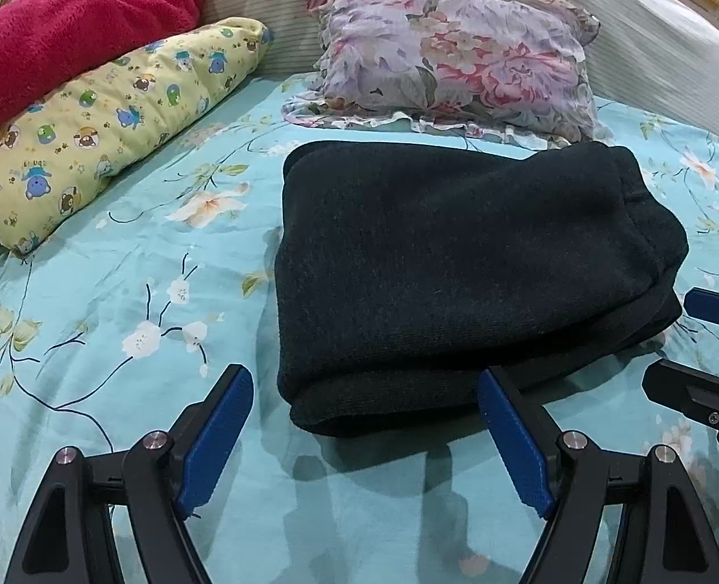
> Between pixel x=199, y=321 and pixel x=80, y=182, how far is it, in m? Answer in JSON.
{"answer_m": 0.243}
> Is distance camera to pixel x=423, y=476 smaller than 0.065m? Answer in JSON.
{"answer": false}
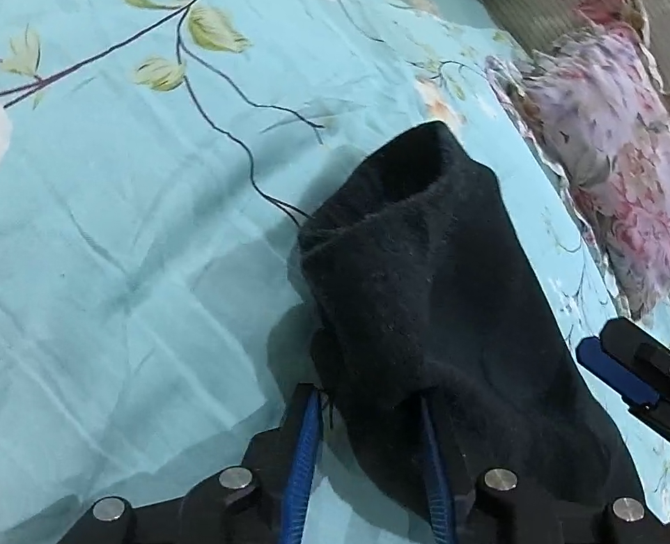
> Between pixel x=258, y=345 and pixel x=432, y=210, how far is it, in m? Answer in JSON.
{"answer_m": 0.073}
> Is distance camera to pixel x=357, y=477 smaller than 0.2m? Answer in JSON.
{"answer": true}
